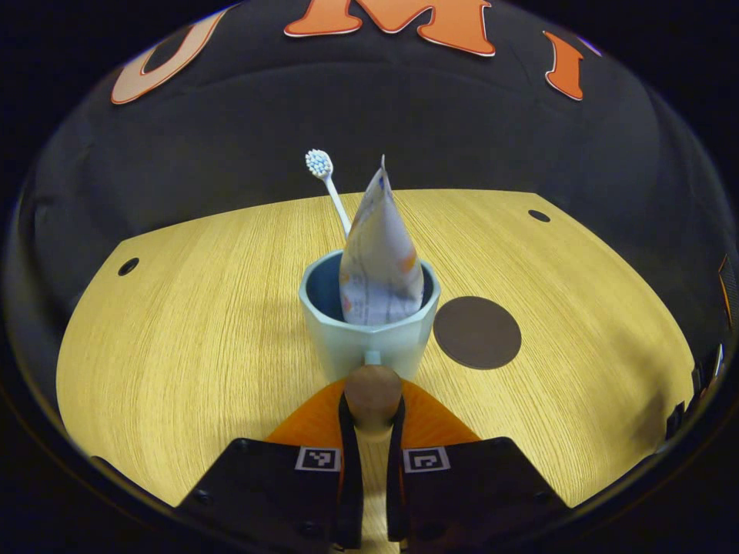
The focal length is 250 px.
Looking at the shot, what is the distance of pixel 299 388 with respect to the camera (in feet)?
0.715

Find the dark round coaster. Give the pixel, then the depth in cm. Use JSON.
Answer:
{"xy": [476, 332], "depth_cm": 27.0}

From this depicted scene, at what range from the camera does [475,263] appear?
1.202 ft

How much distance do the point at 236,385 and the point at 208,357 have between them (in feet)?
0.193

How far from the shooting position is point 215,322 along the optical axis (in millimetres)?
277

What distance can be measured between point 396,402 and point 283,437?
0.052 meters

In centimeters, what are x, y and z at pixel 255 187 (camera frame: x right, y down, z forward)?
(-25.7, -23.1, 48.2)

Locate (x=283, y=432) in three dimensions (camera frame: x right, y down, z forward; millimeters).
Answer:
(-34, 70, 75)

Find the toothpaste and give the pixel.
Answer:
(379,258)

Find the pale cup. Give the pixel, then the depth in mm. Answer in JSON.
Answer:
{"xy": [369, 333], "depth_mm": 122}

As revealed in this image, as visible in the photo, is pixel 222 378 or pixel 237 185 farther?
pixel 237 185

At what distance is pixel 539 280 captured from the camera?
340mm

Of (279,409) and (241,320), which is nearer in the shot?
(279,409)

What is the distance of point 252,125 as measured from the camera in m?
0.366

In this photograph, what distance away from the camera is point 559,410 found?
0.174 meters

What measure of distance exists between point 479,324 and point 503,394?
10.5 centimetres

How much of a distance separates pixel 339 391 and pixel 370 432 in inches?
1.20

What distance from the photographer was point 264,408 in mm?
197

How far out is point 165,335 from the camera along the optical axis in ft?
0.824

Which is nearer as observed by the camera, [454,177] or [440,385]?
[440,385]

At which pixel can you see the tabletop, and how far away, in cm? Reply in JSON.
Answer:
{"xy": [189, 331], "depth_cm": 26.1}

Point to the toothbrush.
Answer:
[328,184]
